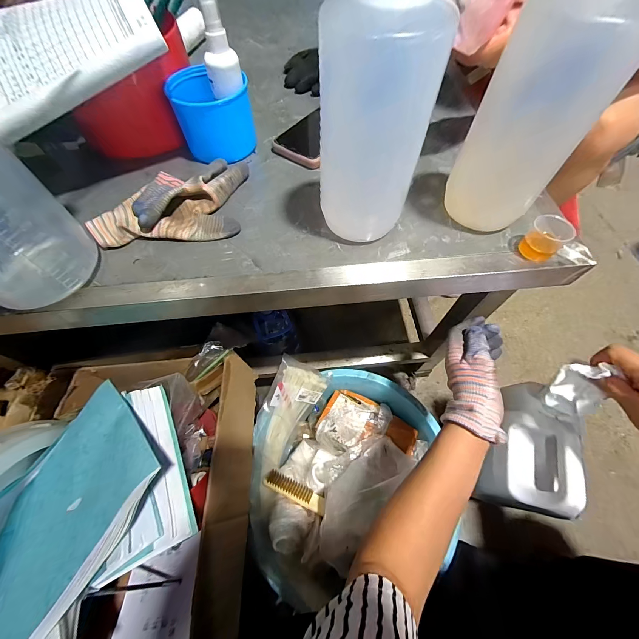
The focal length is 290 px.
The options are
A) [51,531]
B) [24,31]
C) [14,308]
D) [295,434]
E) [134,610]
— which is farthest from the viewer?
[295,434]

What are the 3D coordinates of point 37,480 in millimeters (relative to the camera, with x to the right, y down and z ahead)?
(-392, 224, 399)

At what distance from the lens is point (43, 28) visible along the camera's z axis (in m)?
0.297

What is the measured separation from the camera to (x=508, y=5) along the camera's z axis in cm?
23.9

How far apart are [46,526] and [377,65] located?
577mm

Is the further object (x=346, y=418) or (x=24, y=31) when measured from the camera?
(x=346, y=418)

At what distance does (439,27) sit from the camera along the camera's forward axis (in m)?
0.178

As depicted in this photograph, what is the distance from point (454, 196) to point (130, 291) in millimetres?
356

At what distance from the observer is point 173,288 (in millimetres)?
286

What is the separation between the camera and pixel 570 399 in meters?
0.374

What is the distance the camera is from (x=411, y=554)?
0.287 m

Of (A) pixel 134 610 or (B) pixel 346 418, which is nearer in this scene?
(A) pixel 134 610

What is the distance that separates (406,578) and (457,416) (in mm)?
168

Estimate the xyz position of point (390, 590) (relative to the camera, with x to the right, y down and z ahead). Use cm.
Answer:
(6.4, 24.5, 25.9)

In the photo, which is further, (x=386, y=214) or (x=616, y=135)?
(x=616, y=135)

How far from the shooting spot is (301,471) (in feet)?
1.750

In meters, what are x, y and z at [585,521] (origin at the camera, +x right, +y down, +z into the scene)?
(0.526, 0.399, 0.567)

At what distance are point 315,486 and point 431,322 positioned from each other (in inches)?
15.71

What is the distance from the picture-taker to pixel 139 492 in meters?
0.295

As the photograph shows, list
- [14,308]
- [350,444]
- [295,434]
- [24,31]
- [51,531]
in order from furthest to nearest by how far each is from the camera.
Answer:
[295,434] > [350,444] > [51,531] > [24,31] > [14,308]

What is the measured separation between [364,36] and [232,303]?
223 mm

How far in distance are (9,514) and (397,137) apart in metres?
0.655

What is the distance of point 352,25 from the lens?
180mm
